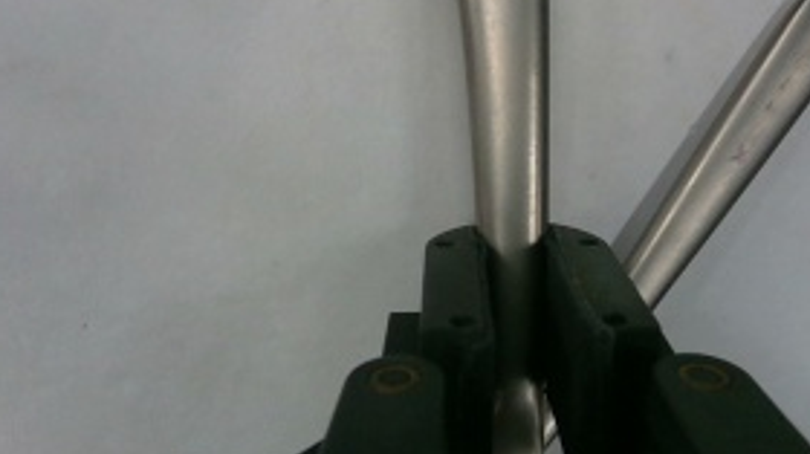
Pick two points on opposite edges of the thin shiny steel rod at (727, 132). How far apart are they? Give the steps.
Physical size: about 1.4 cm
Endpoints: (703, 115), (764, 159)
Apparent size = sqrt((764 - 703)^2 + (159 - 115)^2) = 75 px
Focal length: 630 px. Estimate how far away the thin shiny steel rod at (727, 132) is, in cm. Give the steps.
Distance from the camera = focal length * physical size / apparent size = 630 * 1.4 / 75 = 11.8 cm
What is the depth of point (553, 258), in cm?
9.1
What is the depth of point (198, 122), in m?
0.109
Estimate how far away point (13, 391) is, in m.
0.110
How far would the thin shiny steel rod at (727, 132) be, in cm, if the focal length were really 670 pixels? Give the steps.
Distance from the camera = focal length * physical size / apparent size = 670 * 1.4 / 75 = 12.5 cm
